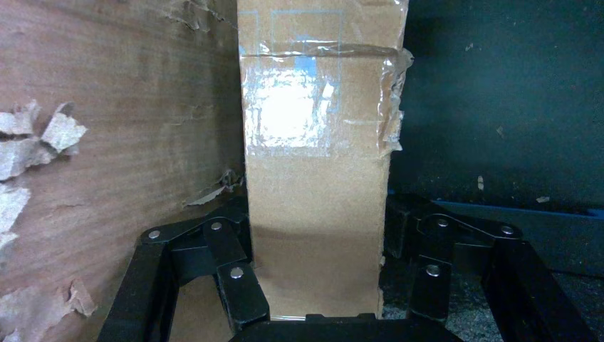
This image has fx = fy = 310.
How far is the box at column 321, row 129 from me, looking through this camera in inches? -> 4.6 inches
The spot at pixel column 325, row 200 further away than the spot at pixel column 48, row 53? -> Yes
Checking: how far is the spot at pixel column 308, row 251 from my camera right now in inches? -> 5.1 inches
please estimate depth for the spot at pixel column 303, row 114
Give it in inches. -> 4.5 inches
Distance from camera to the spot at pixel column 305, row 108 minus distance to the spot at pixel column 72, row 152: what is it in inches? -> 1.0 inches
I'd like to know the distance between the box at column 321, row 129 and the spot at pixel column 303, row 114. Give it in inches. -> 0.3 inches
